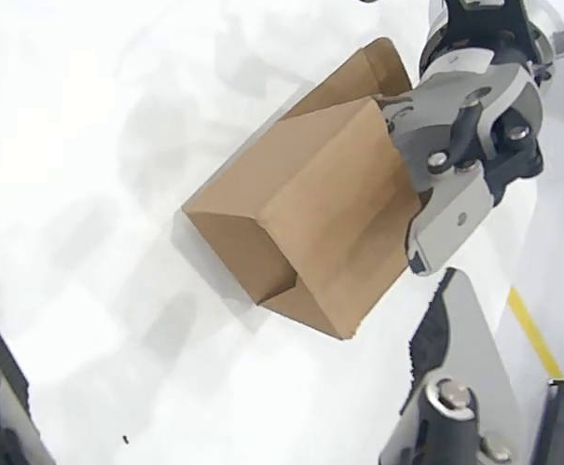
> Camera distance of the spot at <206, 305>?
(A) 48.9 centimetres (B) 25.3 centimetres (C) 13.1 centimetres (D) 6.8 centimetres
B
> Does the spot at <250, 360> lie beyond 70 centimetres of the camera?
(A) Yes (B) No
B
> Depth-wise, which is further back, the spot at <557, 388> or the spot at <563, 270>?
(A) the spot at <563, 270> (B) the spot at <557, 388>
A
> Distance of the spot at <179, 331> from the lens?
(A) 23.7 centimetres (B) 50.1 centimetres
A
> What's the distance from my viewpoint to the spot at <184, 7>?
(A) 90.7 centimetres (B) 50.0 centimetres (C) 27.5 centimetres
C
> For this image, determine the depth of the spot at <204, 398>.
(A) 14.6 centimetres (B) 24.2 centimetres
B
